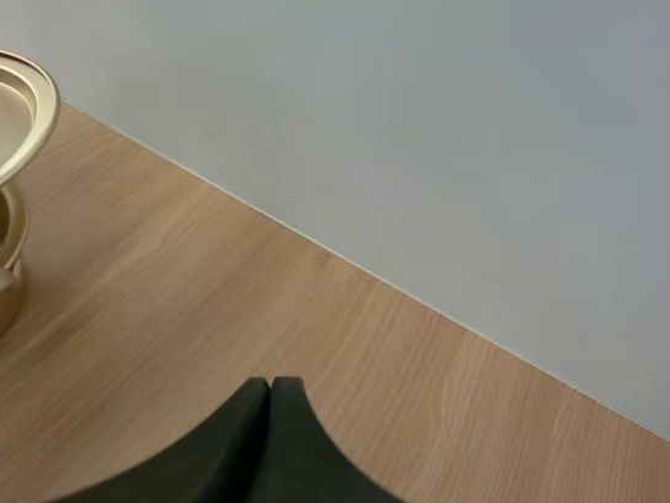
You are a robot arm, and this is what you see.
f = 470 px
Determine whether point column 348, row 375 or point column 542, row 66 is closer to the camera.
point column 542, row 66
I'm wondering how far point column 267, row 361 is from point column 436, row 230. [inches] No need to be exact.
6
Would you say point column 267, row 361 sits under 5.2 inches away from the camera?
Nope
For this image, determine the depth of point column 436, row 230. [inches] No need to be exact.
13
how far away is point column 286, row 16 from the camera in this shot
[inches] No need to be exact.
11
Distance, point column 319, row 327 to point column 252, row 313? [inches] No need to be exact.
2
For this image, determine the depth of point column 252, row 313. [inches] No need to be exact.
14
